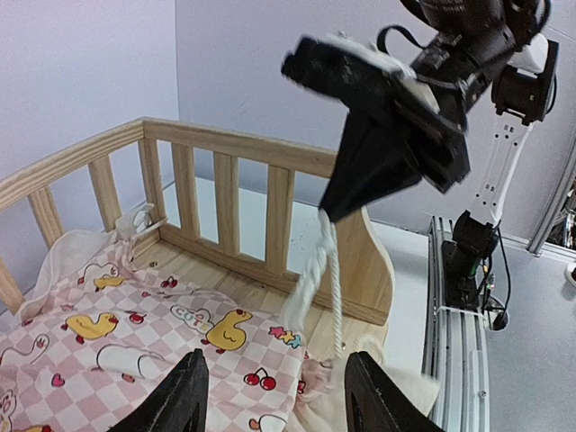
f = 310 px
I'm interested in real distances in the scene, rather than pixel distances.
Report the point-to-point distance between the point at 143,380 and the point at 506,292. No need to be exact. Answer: About 66 cm.
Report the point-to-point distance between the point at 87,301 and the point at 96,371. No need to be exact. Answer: About 12 cm.
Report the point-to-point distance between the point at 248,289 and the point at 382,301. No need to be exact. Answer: About 18 cm.
